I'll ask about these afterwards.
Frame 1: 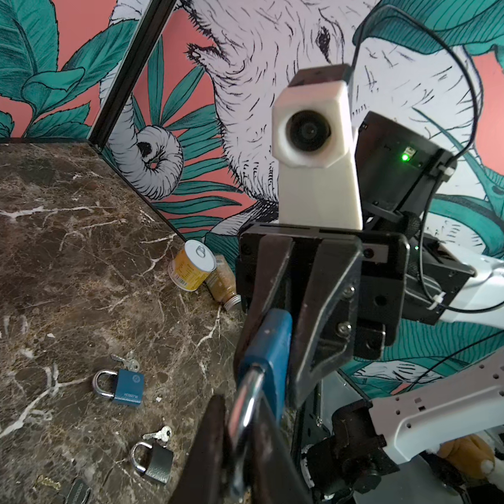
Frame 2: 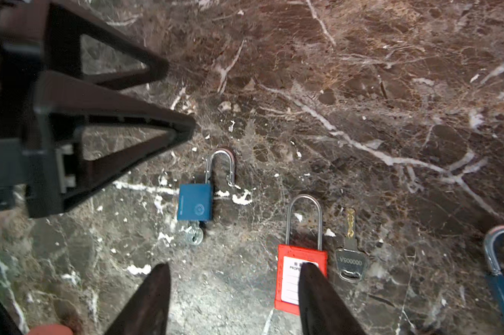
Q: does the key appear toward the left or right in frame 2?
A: Right.
